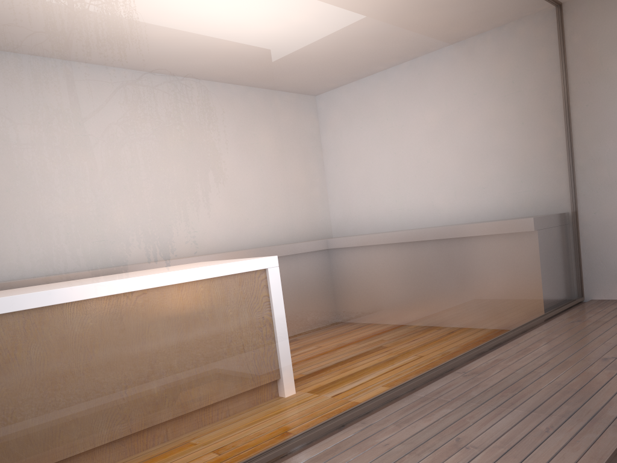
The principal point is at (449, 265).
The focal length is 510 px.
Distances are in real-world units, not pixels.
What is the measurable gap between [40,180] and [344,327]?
1199 millimetres

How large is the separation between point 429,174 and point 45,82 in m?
1.68

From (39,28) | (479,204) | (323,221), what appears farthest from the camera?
(479,204)

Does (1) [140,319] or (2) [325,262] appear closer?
(1) [140,319]

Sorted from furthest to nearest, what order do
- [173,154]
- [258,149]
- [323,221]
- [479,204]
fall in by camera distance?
[479,204], [323,221], [258,149], [173,154]

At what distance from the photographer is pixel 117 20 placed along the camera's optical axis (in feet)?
5.13

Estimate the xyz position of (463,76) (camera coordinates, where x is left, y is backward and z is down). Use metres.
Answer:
(-0.05, -3.02, -1.13)

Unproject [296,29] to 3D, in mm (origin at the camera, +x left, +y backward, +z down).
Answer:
(657, -2086, -971)

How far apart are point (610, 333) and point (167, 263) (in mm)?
2499

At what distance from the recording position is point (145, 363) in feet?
5.27

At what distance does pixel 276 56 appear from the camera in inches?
79.1

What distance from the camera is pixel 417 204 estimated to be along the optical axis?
267 cm

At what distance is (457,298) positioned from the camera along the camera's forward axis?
9.60 feet

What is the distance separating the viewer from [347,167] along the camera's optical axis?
7.51ft

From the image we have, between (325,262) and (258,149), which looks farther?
(325,262)

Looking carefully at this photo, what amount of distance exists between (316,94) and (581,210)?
107 inches

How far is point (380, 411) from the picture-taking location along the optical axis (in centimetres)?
231

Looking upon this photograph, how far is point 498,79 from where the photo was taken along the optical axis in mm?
3341

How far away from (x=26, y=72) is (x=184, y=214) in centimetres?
55

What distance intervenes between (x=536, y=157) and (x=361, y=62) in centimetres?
173

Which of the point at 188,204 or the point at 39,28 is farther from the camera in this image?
the point at 188,204

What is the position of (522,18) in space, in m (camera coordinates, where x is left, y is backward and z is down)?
(-0.48, -3.62, -1.76)

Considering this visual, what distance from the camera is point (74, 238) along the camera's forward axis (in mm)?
1464
